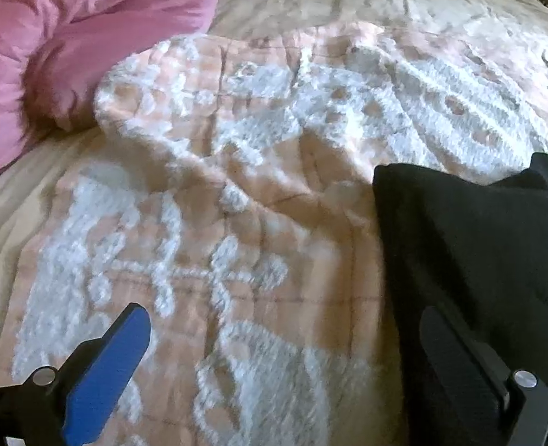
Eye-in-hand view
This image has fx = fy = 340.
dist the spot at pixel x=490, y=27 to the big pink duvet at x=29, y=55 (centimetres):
75.4
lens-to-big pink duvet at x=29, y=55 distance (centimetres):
26.3
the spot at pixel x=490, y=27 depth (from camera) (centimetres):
47.1
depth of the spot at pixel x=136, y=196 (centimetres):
23.1
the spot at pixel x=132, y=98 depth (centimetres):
28.3
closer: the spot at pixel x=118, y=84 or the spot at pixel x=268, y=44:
spot at pixel x=118, y=84
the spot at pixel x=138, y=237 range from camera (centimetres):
20.9
